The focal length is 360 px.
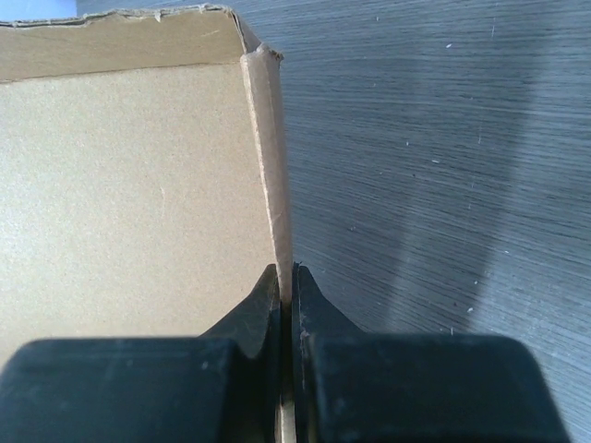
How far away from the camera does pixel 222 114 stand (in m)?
0.146

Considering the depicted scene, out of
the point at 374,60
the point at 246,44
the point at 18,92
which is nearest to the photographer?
the point at 246,44

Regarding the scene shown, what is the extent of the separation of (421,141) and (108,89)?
0.172 m

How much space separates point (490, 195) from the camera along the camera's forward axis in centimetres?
19.7

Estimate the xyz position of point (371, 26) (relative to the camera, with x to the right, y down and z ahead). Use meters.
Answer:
(0.053, -0.130, 0.234)

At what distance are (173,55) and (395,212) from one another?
0.163 metres

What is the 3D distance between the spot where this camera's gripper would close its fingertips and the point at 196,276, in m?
0.051

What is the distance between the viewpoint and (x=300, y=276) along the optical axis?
0.126 metres

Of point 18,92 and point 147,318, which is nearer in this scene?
point 18,92

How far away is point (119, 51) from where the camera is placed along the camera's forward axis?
0.464 feet

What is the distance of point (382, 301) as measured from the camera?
0.256 meters

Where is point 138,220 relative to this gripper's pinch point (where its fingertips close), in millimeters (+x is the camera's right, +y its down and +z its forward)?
(-69, -20, 20)

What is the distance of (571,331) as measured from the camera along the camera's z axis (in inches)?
7.08

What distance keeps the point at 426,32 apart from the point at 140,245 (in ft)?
0.649

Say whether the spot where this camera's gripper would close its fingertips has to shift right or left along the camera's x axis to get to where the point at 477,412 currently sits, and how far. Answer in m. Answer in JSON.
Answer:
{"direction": "right", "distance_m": 0.018}

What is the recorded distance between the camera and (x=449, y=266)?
0.719 feet

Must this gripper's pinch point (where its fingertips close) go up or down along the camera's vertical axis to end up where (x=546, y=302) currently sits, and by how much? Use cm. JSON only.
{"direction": "down", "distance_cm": 2.2}

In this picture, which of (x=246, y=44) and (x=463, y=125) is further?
(x=463, y=125)

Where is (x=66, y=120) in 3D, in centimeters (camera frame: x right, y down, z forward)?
(-9.8, -4.6, 15.7)

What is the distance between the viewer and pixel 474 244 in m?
0.207

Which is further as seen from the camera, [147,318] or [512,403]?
[147,318]

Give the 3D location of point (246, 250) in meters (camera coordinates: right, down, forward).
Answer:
(-0.020, 0.011, 0.167)

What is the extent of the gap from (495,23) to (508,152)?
6.7cm

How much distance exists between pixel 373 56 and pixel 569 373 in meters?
0.212

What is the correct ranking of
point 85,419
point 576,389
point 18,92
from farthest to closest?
point 576,389 > point 18,92 > point 85,419

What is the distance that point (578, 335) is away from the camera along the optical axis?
0.583 ft

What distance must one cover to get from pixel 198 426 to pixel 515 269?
0.678 feet
